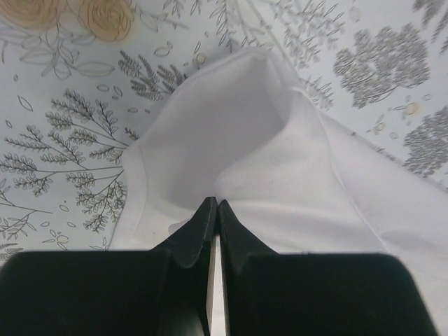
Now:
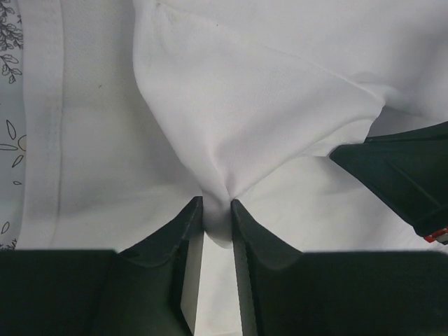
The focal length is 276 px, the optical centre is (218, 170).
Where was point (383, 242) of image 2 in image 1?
out of view
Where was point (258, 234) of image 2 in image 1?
on the gripper
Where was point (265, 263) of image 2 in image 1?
on the gripper
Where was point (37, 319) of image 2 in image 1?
on the gripper
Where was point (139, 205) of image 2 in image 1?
hidden
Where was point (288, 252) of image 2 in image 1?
on the gripper
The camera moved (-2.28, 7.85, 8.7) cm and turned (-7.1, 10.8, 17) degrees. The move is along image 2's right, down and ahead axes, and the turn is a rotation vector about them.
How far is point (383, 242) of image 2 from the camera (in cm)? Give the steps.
In image 1: out of view, so can't triangulate
Estimated depth: about 35.4 cm
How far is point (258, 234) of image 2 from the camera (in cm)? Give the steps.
In image 1: it moves with the camera, so can't triangulate
Estimated depth: about 9.2 cm
